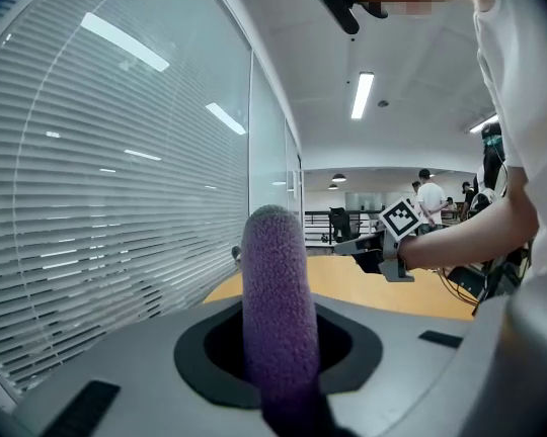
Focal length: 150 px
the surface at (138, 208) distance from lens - 0.33 m
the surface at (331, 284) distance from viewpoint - 0.59 m
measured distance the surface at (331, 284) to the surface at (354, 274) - 0.16 m
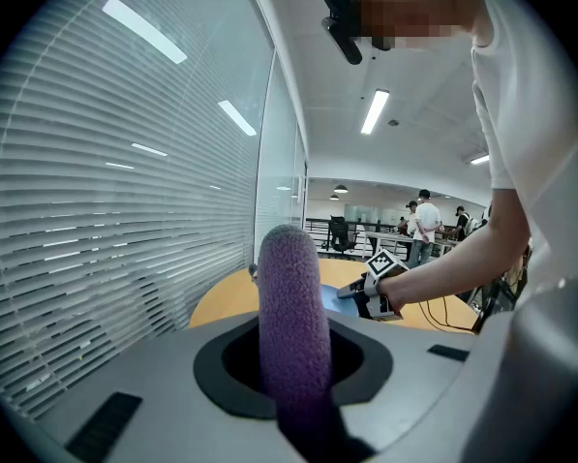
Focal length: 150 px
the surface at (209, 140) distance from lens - 0.46 m
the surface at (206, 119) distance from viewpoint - 0.42 m
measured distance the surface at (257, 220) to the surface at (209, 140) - 0.56 m
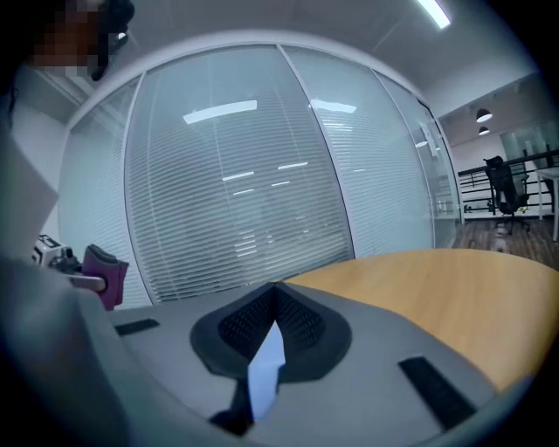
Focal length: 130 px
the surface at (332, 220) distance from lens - 0.63 m
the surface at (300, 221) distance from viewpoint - 0.60 m
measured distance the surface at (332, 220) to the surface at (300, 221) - 0.17 m
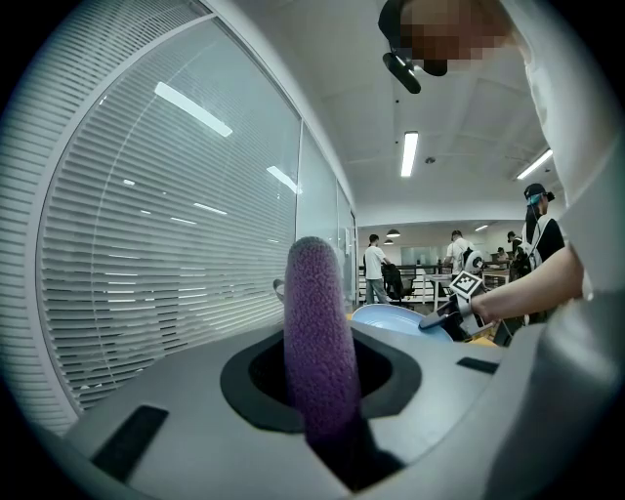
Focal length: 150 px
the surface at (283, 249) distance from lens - 0.89 m
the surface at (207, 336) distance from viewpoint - 0.41 m
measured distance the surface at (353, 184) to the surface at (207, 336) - 4.19 m
